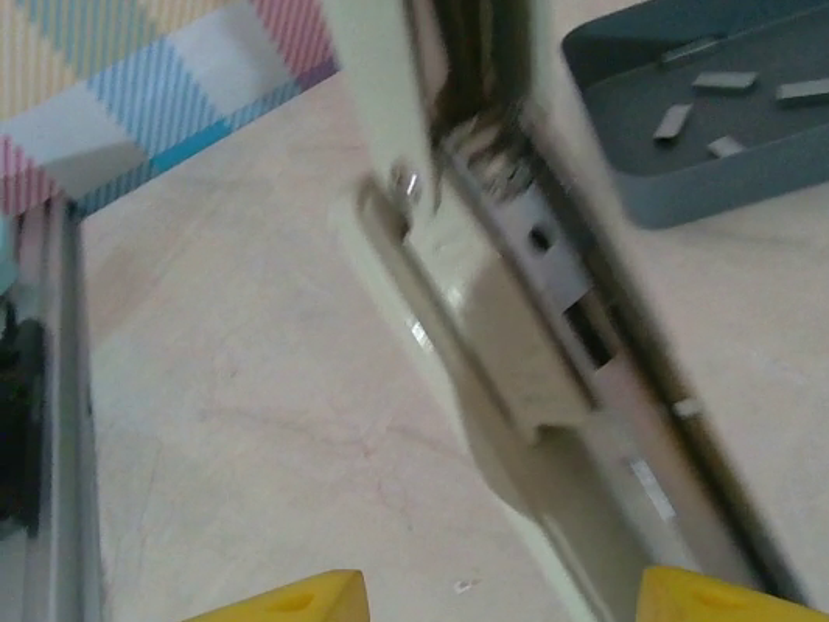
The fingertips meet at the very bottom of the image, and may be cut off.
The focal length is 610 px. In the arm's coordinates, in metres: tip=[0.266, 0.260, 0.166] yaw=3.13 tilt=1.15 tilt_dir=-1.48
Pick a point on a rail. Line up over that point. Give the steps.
Rail: at (686, 409)
Going straight down, the gripper lands: below the image
Error right in the image ≈ 0.033 m
Error up in the image ≈ 0.025 m
Image right, in the arm's axes = (cos(yaw), sin(yaw)) = (cos(3.13), sin(3.13)) = (-1.000, 0.012)
Image up, in the arm's axes = (-sin(yaw), cos(yaw)) = (-0.012, -1.000)
Move = error right × image right + error up × image up = 0.033 × (-1.000, 0.012) + 0.025 × (-0.012, -1.000) = (-0.033, -0.025) m
New position = tip + move = (0.266, 0.260) + (-0.033, -0.025) = (0.233, 0.235) m
Length of the move = √((-0.033)² + (-0.025)²) = 0.041 m
Lined up before moving (within 0.02 m)? 0.041 ≥ 0.02, so no
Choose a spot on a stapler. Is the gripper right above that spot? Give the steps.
Stapler: at (515, 324)
Going straight down, the gripper lands: below the image
Error right in the image ≈ 0.010 m
Error up in the image ≈ 0.030 m
Image right, in the arm's axes = (cos(yaw), sin(yaw)) = (cos(3.13), sin(3.13)) = (-1.000, 0.012)
Image up, in the arm's axes = (-sin(yaw), cos(yaw)) = (-0.012, -1.000)
Move = error right × image right + error up × image up = 0.010 × (-1.000, 0.012) + 0.030 × (-0.012, -1.000) = (-0.010, -0.030) m
New position = tip + move = (0.266, 0.260) + (-0.010, -0.030) = (0.256, 0.230) m
Length of the move = √((-0.010)² + (-0.030)²) = 0.032 m
Lined up (within 0.02 m)? 0.032 ≥ 0.02, so no
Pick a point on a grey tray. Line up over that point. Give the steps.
Grey tray: at (747, 185)
Going straight down, the gripper lands: below the image
Error right in the image ≈ 0.106 m
Error up in the image ≈ 0.240 m
Image right, in the arm's axes = (cos(yaw), sin(yaw)) = (cos(3.13), sin(3.13)) = (-1.000, 0.012)
Image up, in the arm's axes = (-sin(yaw), cos(yaw)) = (-0.012, -1.000)
Move = error right × image right + error up × image up = 0.106 × (-1.000, 0.012) + 0.240 × (-0.012, -1.000) = (-0.109, -0.239) m
New position = tip + move = (0.266, 0.260) + (-0.109, -0.239) = (0.157, 0.021) m
Length of the move = √((-0.109)² + (-0.239)²) = 0.263 m
Lined up before moving (within 0.02 m)? 0.263 ≥ 0.02, so no
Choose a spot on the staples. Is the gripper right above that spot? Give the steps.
Staples: at (814, 92)
Going straight down, the gripper lands: below the image
Error right in the image ≈ 0.161 m
Error up in the image ≈ 0.313 m
Image right, in the arm's axes = (cos(yaw), sin(yaw)) = (cos(3.13), sin(3.13)) = (-1.000, 0.012)
Image up, in the arm's axes = (-sin(yaw), cos(yaw)) = (-0.012, -1.000)
Move = error right × image right + error up × image up = 0.161 × (-1.000, 0.012) + 0.313 × (-0.012, -1.000) = (-0.165, -0.311) m
New position = tip + move = (0.266, 0.260) + (-0.165, -0.311) = (0.101, -0.051) m
Length of the move = √((-0.165)² + (-0.311)²) = 0.352 m
Lined up (within 0.02 m)? 0.352 ≥ 0.02, so no
